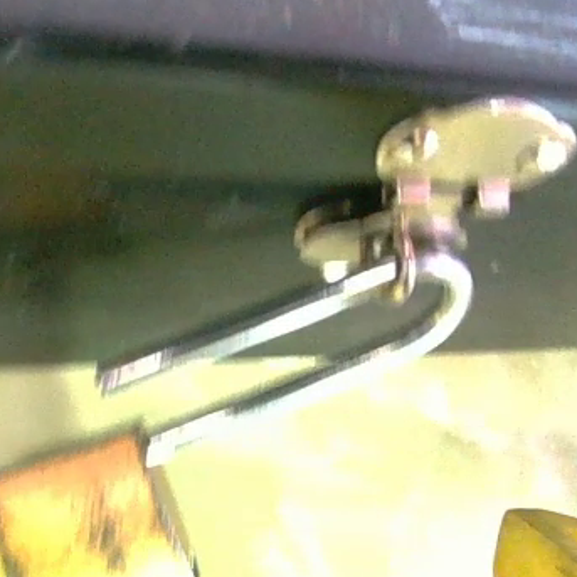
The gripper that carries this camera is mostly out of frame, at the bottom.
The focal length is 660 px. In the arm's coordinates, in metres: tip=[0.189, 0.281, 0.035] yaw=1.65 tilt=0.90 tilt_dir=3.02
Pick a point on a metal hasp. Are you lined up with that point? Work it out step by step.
Metal hasp: pixel (453, 162)
Spot straight below the gripper: (193, 563)
Error right in the image ≈ 0.014 m
Error up in the image ≈ 0.036 m
Image right, in the arm's axes = (cos(yaw), sin(yaw)) = (cos(1.65), sin(1.65)) = (-0.079, 0.997)
Image up, in the arm's axes = (-sin(yaw), cos(yaw)) = (-0.997, -0.079)
Move = error right * image right + error up * image up = 0.014 * (-0.079, 0.997) + 0.036 * (-0.997, -0.079) = (-0.037, 0.011) m
Goal = tip + move = (0.189, 0.281) + (-0.037, 0.011) = (0.152, 0.292) m
Distance to move = sqrt((-0.037)^2 + 0.011^2) = 0.039 m
Lined up (within 0.02 m)? 0.039 >= 0.02, so no
